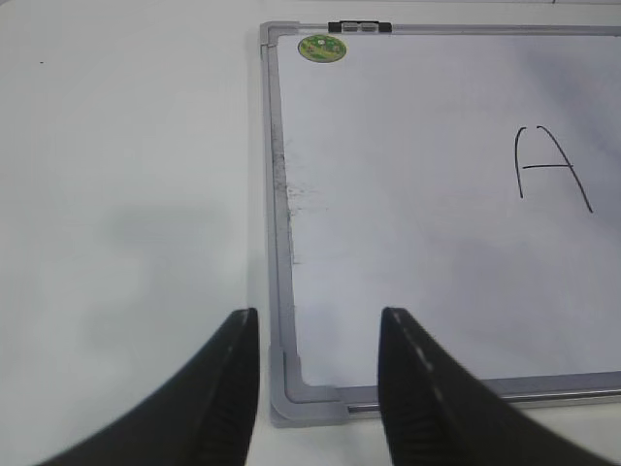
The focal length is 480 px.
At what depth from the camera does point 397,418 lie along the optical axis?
100mm

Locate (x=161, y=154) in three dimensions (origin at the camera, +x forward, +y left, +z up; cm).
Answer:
(42.6, 13.3, 5.5)

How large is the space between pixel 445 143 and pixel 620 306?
0.192 m

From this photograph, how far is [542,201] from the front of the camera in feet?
1.333

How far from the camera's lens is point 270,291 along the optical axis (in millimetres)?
340

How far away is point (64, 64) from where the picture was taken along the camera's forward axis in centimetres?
50.0

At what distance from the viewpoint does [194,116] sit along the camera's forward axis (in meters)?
0.460

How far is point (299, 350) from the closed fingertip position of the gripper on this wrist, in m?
0.199

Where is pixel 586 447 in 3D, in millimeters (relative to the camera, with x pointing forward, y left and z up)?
(291, -167, -139)

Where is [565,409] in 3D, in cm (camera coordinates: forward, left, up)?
(30.4, -16.1, -12.1)

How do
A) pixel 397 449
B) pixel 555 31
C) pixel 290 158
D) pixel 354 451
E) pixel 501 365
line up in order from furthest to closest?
1. pixel 555 31
2. pixel 290 158
3. pixel 501 365
4. pixel 354 451
5. pixel 397 449

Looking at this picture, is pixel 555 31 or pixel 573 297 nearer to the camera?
pixel 573 297

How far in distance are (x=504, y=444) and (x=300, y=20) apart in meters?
0.576

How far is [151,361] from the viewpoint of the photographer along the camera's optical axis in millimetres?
309

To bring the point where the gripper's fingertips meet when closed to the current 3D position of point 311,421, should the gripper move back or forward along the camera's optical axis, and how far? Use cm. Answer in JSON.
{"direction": "forward", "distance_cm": 16.4}

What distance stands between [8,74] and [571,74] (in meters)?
0.590

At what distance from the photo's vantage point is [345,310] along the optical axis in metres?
0.333

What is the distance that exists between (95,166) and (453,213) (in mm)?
306

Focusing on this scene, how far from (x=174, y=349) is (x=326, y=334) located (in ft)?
0.330

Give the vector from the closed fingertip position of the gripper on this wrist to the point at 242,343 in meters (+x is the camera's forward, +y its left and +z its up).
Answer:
(-0.023, 0.017, 0.010)

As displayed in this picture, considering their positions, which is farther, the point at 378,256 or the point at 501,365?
the point at 378,256

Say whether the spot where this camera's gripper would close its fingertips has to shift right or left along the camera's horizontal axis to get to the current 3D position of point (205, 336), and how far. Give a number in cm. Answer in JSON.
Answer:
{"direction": "left", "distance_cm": 7.3}

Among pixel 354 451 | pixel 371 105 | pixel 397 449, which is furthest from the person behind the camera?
pixel 371 105

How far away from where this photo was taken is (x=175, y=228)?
37.6 centimetres

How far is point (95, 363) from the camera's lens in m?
0.307

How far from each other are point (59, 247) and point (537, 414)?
0.349m

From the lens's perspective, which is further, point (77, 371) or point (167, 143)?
point (167, 143)
